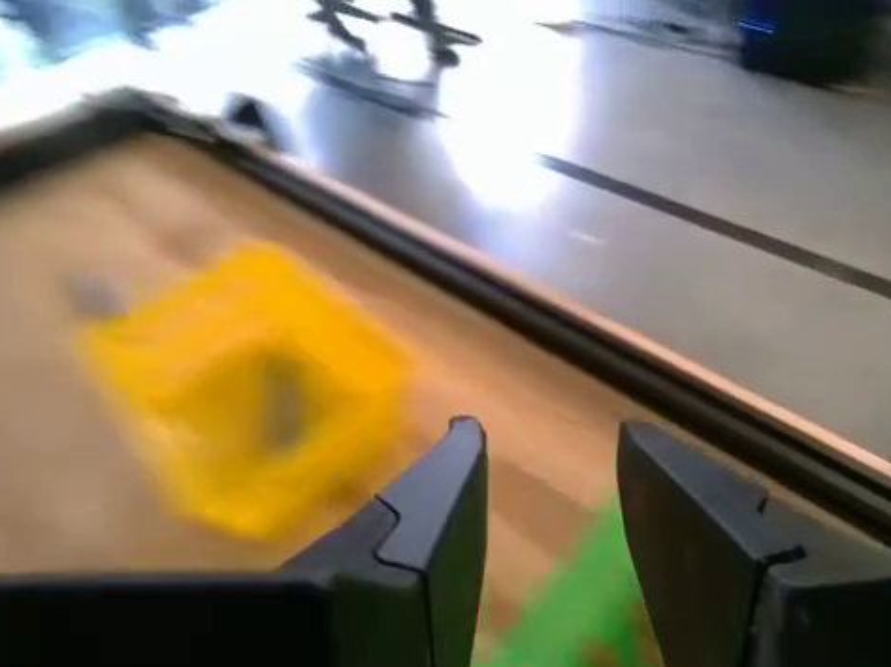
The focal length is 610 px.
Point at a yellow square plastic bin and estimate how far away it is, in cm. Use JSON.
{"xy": [251, 370], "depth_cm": 36.2}
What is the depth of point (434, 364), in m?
0.359
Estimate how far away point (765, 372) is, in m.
1.446
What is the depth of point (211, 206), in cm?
49.9
